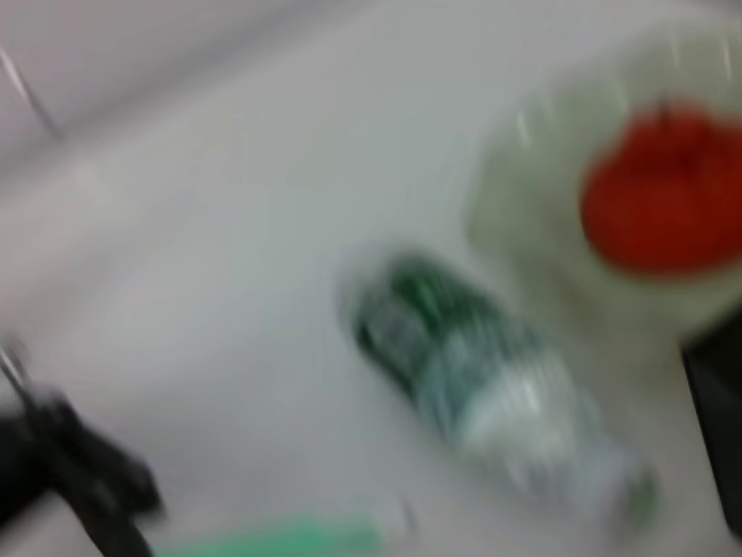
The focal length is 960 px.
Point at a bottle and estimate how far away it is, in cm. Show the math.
Position in the image: (488, 383)
Endpoints: (454, 447), (548, 347)
Span in pixels = √((548 - 454)² + (447 - 347)²) = 137 px
True span ≈ 5.6 cm
Distance = focal length × true span / span in pixels = 960 × 5.6 / 137 = 39.2 cm
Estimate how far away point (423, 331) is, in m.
0.407
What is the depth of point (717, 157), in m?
0.441
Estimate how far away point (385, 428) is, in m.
0.453
